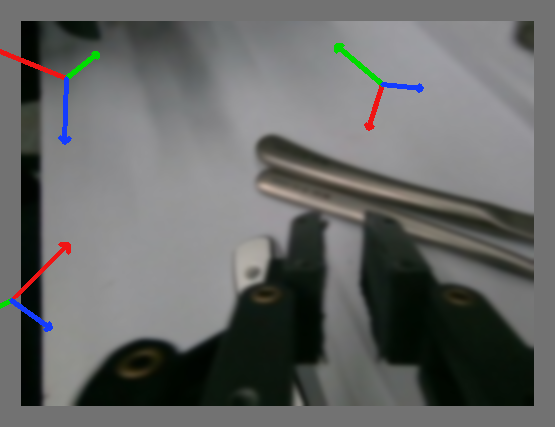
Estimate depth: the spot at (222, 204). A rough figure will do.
17 cm

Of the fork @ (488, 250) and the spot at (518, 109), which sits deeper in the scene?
The spot at (518, 109)

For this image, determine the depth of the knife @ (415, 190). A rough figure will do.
14 cm

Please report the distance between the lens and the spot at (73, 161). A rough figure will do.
21 cm

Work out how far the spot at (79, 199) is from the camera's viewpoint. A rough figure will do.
19 cm

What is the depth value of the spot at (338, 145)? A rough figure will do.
17 cm

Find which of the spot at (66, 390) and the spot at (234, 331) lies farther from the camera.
The spot at (66, 390)

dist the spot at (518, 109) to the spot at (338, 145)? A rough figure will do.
8 cm

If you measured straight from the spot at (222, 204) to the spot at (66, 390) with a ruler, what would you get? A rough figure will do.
10 cm

